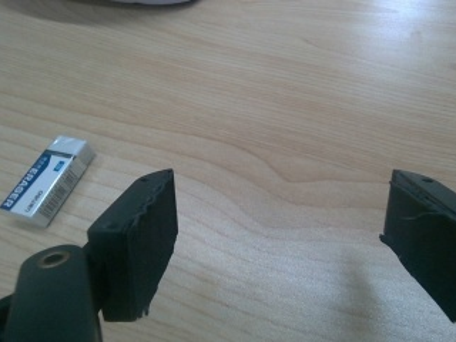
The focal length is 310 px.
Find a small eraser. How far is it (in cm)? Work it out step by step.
Location: (47, 178)
Edge pixels: (22, 217), (84, 140)
Size in pixels = √((84 − 22)² + (217 − 140)²) = 99 px
Physical size ≈ 4.3 cm
Distance from the camera = focal length × physical size / size in pixels = 310 × 4.3 / 99 = 13.5 cm
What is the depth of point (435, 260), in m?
0.075
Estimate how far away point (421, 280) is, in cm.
8.0
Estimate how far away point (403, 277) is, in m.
0.118
